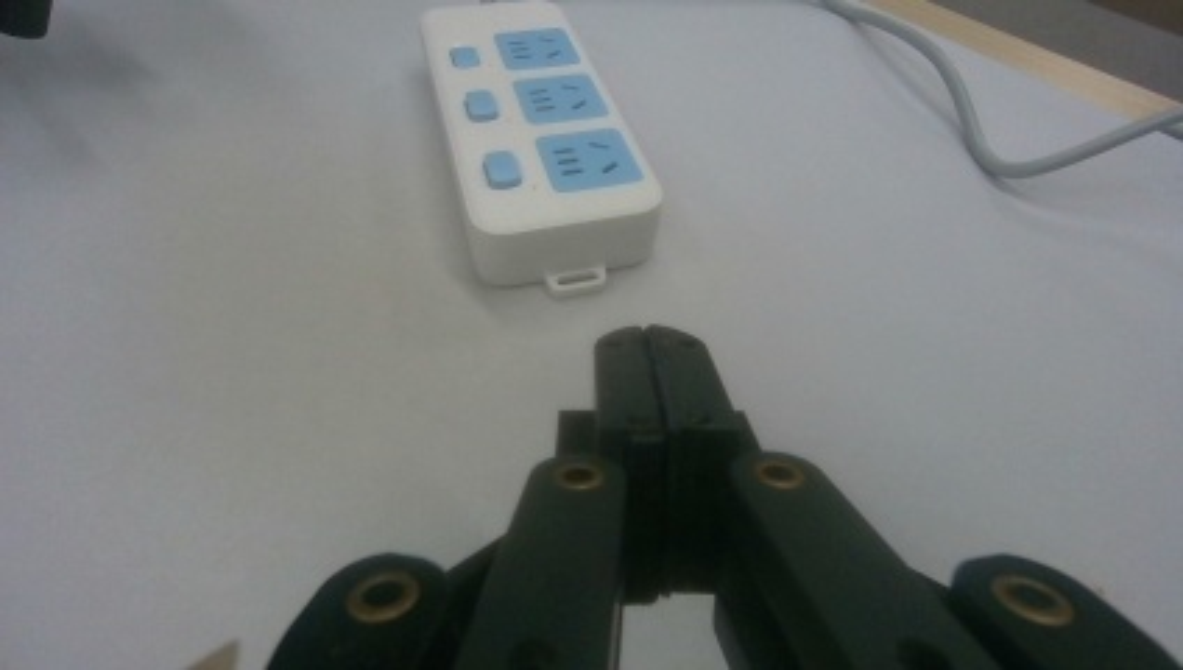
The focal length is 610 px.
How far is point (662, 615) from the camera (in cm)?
16.3
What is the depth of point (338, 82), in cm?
30.1
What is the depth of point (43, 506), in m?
0.17
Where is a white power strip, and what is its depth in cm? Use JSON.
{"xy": [559, 191], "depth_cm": 21.7}
